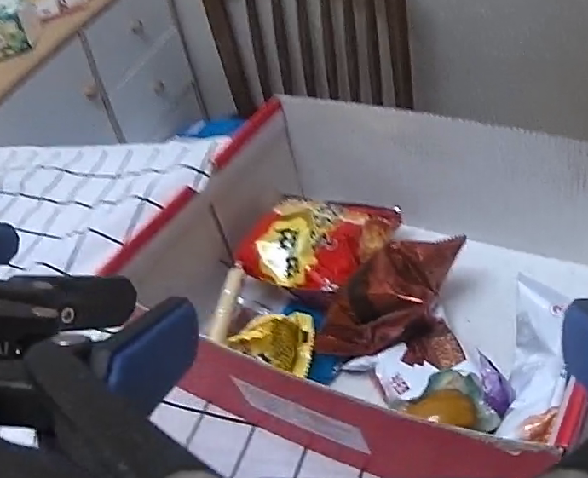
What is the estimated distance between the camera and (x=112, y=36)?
1077mm

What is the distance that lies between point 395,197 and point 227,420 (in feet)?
0.694

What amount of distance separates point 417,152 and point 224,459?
0.820ft

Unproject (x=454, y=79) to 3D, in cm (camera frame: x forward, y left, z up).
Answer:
(120.7, -31.8, 31.6)

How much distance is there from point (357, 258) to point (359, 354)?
0.080 m

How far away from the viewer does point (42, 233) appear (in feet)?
1.989

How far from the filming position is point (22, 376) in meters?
0.086

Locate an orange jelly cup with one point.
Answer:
(441,406)

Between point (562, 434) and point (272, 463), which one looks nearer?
point (562, 434)

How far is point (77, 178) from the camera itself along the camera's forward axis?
66.1 centimetres

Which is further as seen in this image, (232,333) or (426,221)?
(426,221)

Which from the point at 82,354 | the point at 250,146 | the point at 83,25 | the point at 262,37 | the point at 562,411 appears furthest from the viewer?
the point at 262,37

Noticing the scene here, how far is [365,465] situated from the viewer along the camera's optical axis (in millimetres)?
346

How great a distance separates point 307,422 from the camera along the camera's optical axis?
33.6 cm

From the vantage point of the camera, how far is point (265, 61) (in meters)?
1.282

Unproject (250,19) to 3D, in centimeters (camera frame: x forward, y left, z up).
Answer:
(122.6, 9.6, 43.9)

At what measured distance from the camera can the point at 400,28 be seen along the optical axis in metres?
1.021

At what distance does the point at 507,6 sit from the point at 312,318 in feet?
2.936
